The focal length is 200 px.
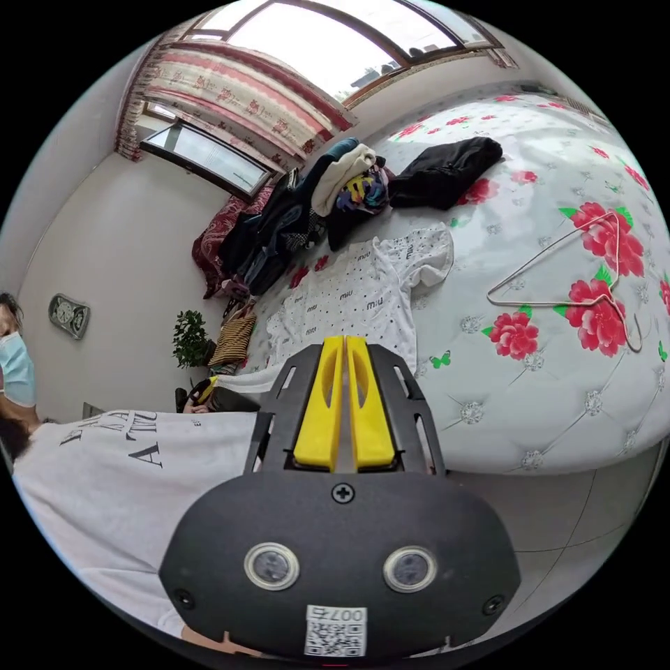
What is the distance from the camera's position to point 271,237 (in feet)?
2.673

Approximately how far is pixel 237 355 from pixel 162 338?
101.1 cm

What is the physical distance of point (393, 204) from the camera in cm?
55.1

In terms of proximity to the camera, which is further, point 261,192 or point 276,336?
point 261,192

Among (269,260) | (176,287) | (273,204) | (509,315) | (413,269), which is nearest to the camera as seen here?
(509,315)

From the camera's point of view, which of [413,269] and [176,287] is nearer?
[413,269]

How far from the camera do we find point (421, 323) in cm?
36.9

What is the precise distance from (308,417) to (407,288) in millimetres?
408

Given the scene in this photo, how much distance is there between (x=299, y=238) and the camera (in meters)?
0.853

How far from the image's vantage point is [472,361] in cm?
27.3

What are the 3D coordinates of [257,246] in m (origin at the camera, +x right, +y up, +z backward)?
(-0.444, 0.556, -1.035)

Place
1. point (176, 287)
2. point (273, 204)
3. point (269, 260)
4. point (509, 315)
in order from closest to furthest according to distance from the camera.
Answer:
point (509, 315), point (273, 204), point (269, 260), point (176, 287)

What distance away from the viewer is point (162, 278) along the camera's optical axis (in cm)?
137.8

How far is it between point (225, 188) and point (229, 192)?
6.2cm

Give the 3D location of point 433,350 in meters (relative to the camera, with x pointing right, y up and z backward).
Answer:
(0.182, -0.015, -0.331)

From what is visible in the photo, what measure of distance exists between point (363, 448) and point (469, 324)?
334 mm

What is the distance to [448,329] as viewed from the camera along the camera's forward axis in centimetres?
32.3

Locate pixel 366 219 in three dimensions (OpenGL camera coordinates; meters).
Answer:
(0.127, 0.464, -0.664)

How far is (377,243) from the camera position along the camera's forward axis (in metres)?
0.552

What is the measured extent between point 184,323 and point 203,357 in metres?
0.294

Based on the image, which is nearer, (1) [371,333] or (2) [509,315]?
(2) [509,315]

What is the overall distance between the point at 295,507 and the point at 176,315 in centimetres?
202.4

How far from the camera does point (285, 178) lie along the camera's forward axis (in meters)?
0.693
